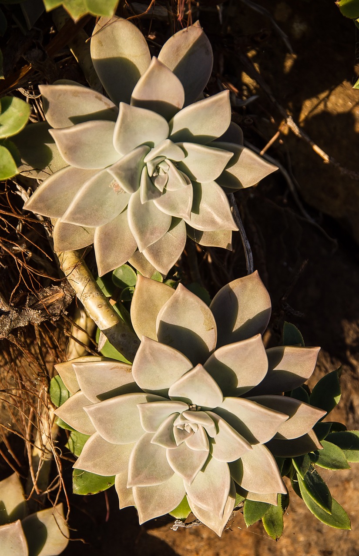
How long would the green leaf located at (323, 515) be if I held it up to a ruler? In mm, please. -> 32
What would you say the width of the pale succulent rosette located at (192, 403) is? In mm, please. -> 100
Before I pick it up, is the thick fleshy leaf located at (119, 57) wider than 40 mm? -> no
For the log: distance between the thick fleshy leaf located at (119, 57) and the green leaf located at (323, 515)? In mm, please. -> 212
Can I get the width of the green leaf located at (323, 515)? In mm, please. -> 12
